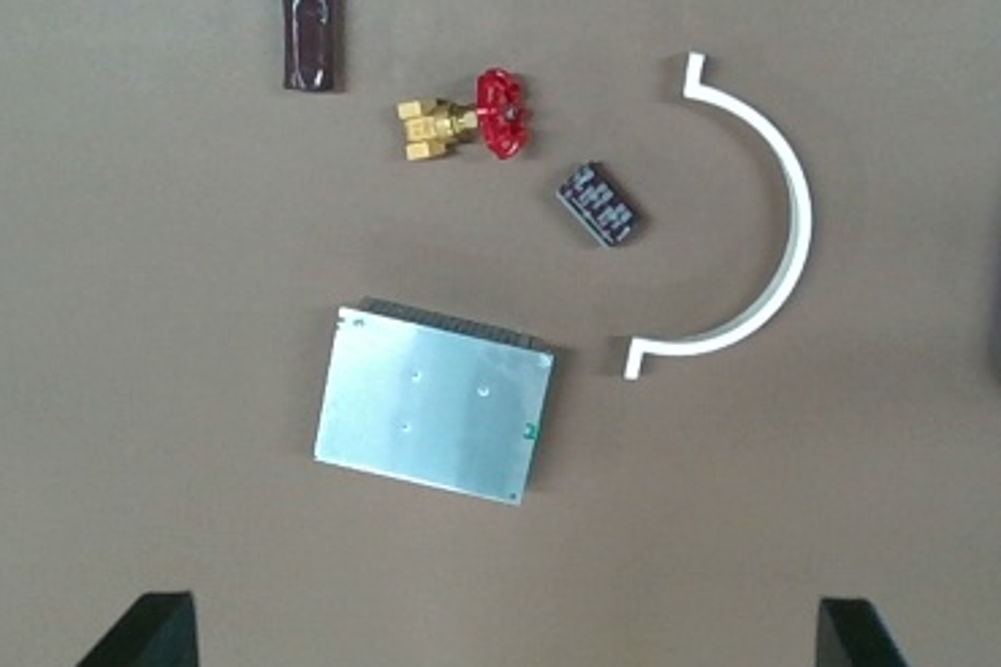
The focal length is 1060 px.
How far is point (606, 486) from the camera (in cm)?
67.8
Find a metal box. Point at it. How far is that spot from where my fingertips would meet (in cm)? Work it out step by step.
Where the fingertips would meet: at (506, 655), depth ~ 16.4 cm
Metal box: at (435, 397), depth ~ 63.2 cm
Ahead = object depth - fingertip depth = 63.2 - 16.4 = 46.8 cm
Right of the fingertips ~ -7.2 cm
Down from the fingertips ~ 2.1 cm
Distance = sqrt(ahead**2 + right**2 + down**2) = sqrt(46.8**2 + (-7.2)**2 + 2.1**2) = 47.4 cm
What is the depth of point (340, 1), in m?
0.629
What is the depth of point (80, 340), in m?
0.674
